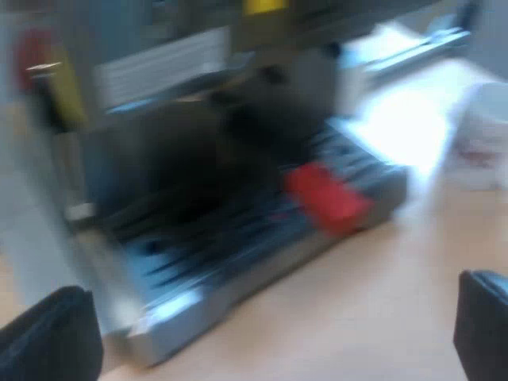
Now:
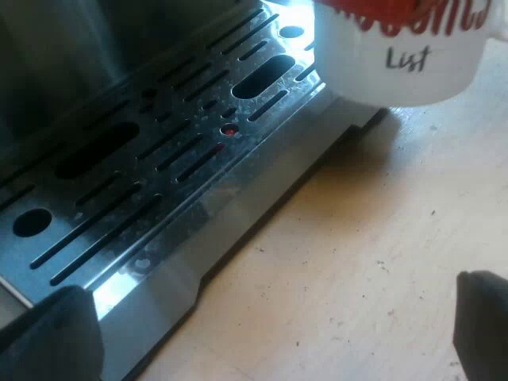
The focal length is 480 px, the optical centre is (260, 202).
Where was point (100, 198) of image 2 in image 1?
[192, 242]
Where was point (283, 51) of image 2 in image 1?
[329, 167]
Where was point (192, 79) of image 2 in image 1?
[264, 174]
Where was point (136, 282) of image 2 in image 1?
[201, 299]
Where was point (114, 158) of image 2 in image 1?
[205, 218]
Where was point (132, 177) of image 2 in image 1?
[213, 233]
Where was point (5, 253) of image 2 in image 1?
[135, 262]
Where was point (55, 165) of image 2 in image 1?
[171, 214]
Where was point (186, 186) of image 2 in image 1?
[241, 247]
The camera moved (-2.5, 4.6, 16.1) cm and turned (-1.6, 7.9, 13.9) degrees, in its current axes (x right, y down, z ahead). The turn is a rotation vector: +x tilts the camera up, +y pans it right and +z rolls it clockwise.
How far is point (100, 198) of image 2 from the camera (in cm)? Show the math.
Match in image 1: (192, 242)
Lens distortion: small
Without the rotation = (192, 242) rotated by (1.6, -7.9, -13.9) degrees = (134, 253)
Parallax in y = 253 − 198 = 55 px
Pixels from centre = 253 − 202 = 51 px
Depth = (focal length × move down − pixels from centre × move ahead) / parallax = (480 × 4.6 − 51 × 16.1) / 55 = (2208 − 821.1) / 55 = 1386.9 / 55 = 25.2 cm
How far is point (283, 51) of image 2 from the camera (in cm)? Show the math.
Match in image 1: (329, 167)
Lens distortion: small
Without the rotation = (329, 167) rotated by (1.6, -7.9, -13.9) degrees = (251, 146)
Parallax in y = 146 − 51 = 95 px
Pixels from centre = 146 − 202 = -56 px
Depth = (focal length × move down − pixels from centre × move ahead) / parallax = (480 × 4.6 − (-56) × 16.1) / 95 = (2208 − (-901.6)) / 95 = 3109.6 / 95 = 32.7 cm
